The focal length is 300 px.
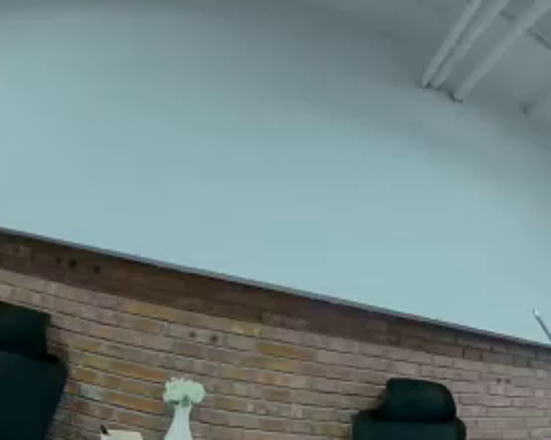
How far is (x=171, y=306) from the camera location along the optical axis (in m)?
1.191

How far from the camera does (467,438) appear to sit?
946mm

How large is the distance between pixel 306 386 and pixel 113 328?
783mm

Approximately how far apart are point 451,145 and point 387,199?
1.880 feet

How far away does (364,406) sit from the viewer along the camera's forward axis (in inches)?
40.57

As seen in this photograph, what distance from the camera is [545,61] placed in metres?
1.421

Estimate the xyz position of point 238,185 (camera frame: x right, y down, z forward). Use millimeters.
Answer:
(-143, -132, 1260)

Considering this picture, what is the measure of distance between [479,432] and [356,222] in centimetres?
117.9

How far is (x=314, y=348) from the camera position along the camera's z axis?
1133 millimetres

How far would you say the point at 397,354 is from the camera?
44.42 inches

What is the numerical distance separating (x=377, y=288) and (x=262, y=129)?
82.7 cm

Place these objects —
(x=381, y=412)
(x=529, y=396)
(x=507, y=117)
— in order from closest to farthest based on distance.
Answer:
(x=381, y=412)
(x=529, y=396)
(x=507, y=117)

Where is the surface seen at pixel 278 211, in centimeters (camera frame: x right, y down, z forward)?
(1.1, -3.1, 122.4)

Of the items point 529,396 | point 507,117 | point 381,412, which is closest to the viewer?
point 381,412

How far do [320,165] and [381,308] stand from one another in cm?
65.0

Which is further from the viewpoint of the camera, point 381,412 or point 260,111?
point 260,111

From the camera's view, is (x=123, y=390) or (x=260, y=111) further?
(x=260, y=111)

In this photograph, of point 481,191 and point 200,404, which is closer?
point 200,404

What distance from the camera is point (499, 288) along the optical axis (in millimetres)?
1145

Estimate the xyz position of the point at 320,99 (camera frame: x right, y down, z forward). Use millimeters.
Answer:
(189, -579, 1487)

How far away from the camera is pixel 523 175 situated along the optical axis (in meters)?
1.465

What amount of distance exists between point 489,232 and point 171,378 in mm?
1570

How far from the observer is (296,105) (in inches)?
57.38
